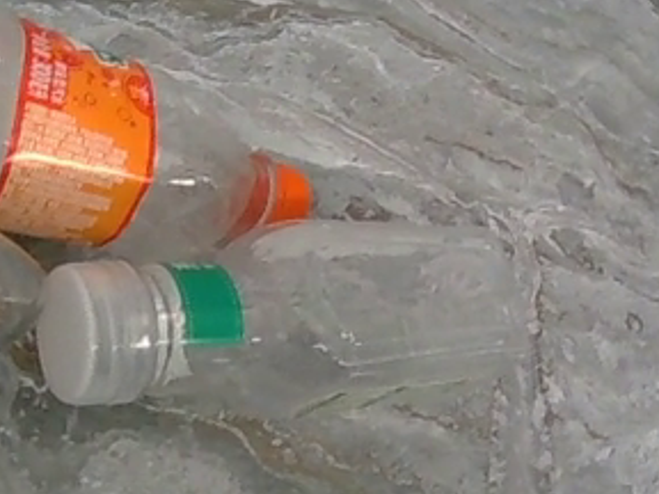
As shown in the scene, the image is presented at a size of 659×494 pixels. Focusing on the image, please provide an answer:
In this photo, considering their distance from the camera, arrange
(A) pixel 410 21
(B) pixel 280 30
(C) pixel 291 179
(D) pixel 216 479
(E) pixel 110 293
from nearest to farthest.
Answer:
1. (E) pixel 110 293
2. (D) pixel 216 479
3. (C) pixel 291 179
4. (B) pixel 280 30
5. (A) pixel 410 21

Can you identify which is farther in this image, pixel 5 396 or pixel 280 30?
pixel 280 30

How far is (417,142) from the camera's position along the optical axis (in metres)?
0.419

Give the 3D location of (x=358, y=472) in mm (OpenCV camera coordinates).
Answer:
(11, 83, 325)

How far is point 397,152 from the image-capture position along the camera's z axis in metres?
0.409

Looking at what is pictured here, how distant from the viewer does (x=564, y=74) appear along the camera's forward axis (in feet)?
1.711

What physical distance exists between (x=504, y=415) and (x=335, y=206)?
11.6 cm

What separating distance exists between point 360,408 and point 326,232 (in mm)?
77

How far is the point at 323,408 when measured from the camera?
328 mm

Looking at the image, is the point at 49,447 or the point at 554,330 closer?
the point at 49,447

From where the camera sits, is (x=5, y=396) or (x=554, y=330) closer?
(x=5, y=396)

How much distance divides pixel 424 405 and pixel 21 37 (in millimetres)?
200

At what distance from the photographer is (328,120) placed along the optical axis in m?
0.391

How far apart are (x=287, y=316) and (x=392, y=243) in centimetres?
6.0

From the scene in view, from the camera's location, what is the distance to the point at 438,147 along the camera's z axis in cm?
42.7

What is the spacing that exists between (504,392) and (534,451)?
2.9cm

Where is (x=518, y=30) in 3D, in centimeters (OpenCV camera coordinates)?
(10.7, -12.1, 51.0)

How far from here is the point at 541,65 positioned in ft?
1.676

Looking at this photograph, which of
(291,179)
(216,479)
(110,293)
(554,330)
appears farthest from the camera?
(554,330)

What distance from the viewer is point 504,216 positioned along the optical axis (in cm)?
43.7

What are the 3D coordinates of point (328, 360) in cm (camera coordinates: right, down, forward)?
(0.0, 3.7, 29.4)

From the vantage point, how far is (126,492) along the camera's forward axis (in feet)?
0.900

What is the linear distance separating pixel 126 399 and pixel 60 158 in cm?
6.8
